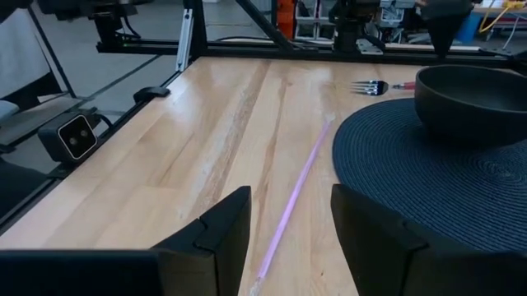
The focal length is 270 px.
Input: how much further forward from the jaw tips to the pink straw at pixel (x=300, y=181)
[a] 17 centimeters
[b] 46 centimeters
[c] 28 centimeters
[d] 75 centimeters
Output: a
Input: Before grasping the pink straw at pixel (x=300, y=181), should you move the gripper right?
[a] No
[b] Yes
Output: b
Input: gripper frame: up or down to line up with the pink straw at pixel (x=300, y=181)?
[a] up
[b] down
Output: b
